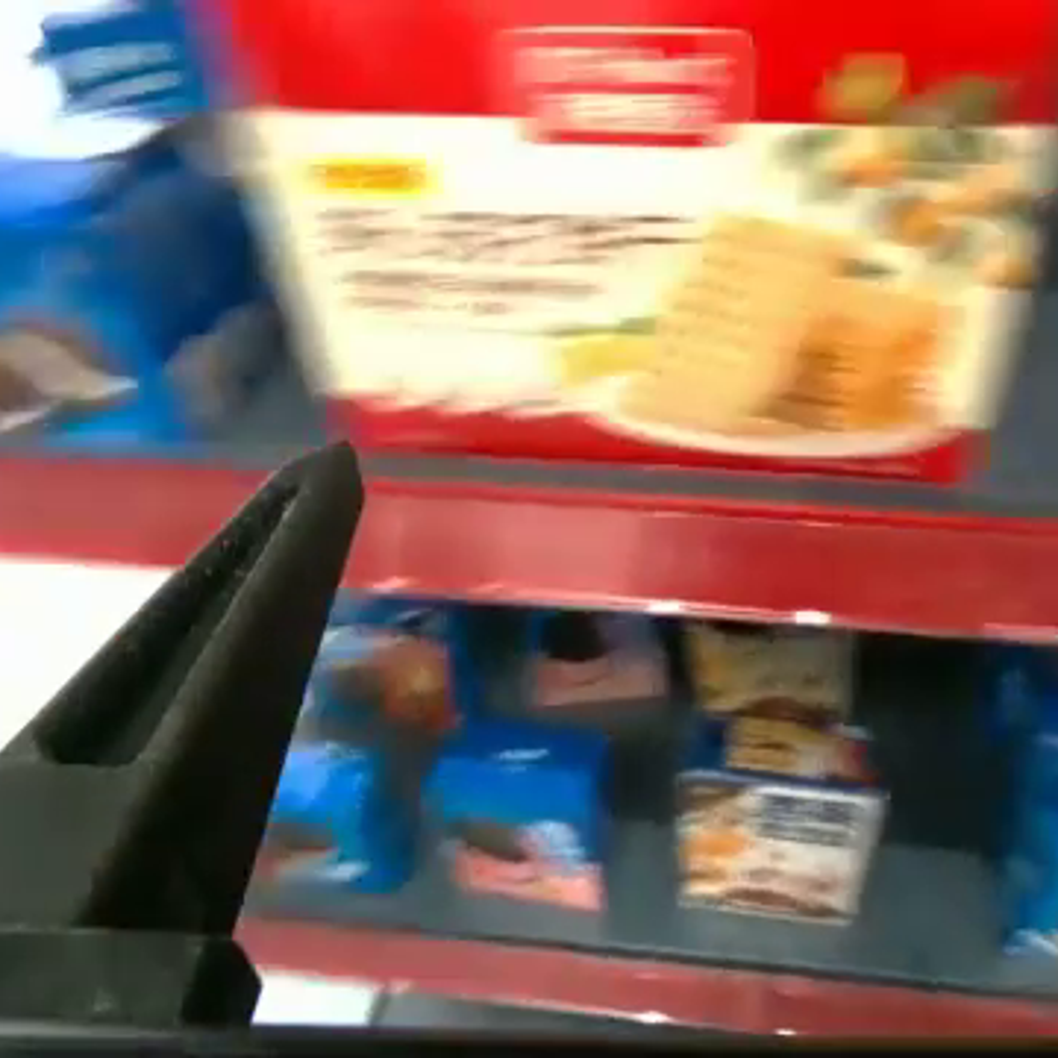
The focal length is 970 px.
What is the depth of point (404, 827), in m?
0.663
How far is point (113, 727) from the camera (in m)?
0.086
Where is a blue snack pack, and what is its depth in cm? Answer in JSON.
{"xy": [515, 789], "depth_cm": 56.8}
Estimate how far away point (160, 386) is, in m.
0.315
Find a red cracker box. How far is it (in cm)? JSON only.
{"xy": [650, 216], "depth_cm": 25.6}
